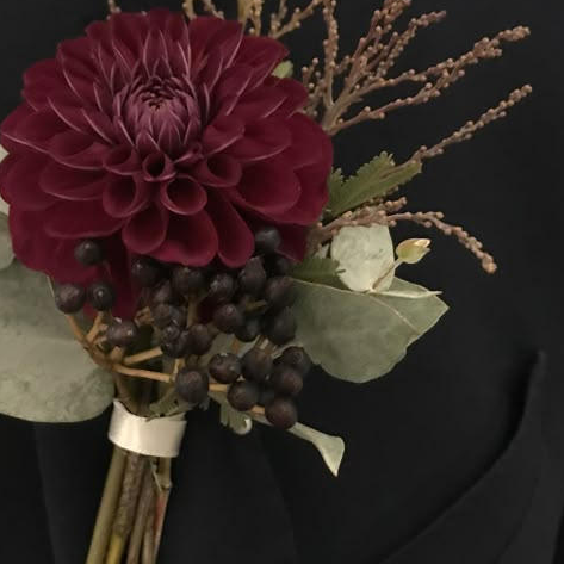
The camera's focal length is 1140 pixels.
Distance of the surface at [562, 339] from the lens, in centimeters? 31.5
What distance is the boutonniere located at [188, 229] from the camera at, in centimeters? 19.4
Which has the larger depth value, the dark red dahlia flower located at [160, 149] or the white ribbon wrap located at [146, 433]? white ribbon wrap
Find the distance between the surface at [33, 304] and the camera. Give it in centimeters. 22.7
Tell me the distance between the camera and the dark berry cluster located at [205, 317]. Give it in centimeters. 20.5
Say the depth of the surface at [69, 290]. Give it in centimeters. 19.9
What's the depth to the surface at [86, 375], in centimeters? 22.3
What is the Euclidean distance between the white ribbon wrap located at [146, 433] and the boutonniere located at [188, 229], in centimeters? 4.9
